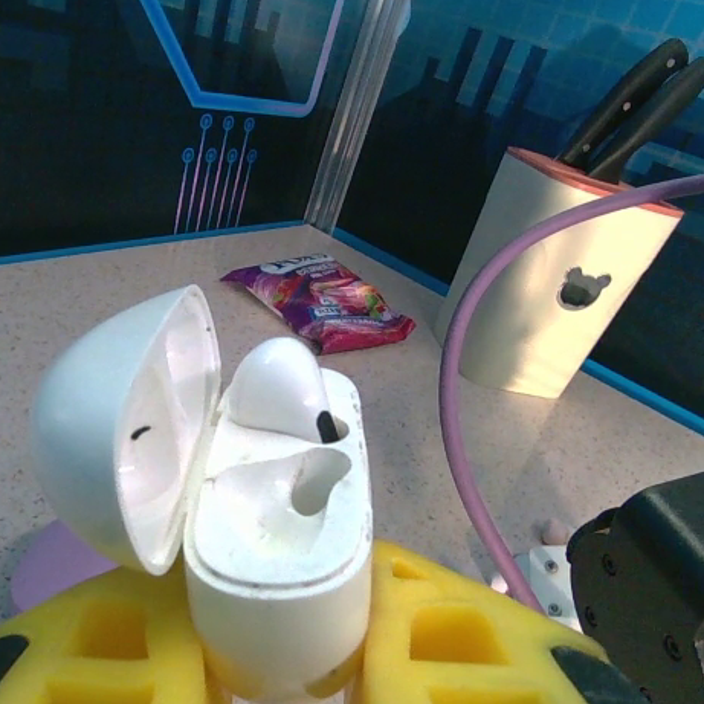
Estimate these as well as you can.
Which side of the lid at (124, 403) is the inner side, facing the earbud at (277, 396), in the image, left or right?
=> right
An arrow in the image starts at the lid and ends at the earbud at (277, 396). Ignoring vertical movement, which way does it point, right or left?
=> right
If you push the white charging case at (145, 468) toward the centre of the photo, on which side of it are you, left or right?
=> left
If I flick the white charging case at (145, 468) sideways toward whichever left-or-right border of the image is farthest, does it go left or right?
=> right
